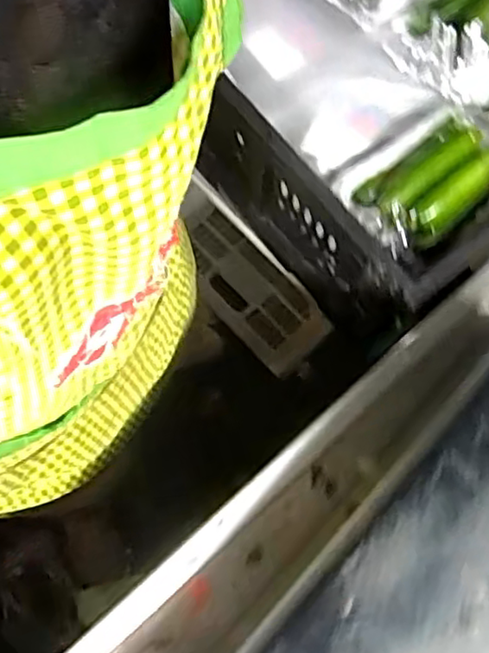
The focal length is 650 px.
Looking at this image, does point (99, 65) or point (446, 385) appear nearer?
point (99, 65)

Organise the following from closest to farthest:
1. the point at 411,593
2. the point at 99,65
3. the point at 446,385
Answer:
the point at 99,65 → the point at 411,593 → the point at 446,385

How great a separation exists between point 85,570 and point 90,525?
3.05 inches

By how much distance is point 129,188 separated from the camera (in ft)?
0.778

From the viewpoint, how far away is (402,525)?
0.379 m

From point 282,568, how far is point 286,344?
851 mm

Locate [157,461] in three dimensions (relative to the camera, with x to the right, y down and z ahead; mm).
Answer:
(-168, 263, 1280)

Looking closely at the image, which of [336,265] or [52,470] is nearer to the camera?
[52,470]

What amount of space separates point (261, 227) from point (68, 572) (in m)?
0.793

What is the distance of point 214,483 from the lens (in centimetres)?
127.1

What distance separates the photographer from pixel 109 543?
3.969 feet

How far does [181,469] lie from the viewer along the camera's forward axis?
1.278 metres

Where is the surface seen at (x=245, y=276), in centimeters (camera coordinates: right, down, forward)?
(0.4, -10.4, 134.4)

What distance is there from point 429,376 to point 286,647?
23.0cm

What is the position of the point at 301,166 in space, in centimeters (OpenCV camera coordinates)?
(5.0, -13.8, 55.6)

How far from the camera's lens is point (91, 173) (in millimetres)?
217

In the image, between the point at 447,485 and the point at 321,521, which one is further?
the point at 321,521

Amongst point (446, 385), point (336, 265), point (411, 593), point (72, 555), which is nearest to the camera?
point (411, 593)

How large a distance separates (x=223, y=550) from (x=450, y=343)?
0.767 ft

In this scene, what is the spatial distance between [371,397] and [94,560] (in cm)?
86.1

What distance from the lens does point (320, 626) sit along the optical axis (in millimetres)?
365

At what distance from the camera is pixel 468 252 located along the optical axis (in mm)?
528

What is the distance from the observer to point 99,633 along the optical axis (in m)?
0.453
